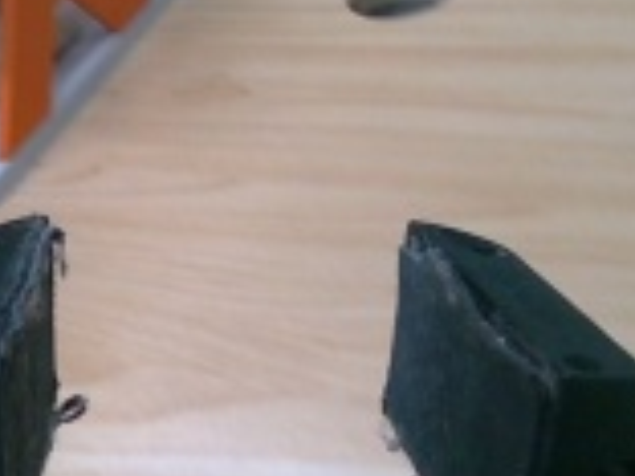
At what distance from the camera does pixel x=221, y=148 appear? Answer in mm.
Roughly 371 mm.
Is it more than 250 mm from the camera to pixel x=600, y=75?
Yes
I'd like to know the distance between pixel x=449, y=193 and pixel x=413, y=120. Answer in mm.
Roughly 49 mm in a straight line.
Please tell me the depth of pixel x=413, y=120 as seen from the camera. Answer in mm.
About 367 mm from the camera.
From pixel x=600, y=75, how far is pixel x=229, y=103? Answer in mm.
Roughly 149 mm.
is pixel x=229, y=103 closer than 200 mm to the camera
No
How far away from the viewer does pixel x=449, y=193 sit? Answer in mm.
Looks like 330 mm.
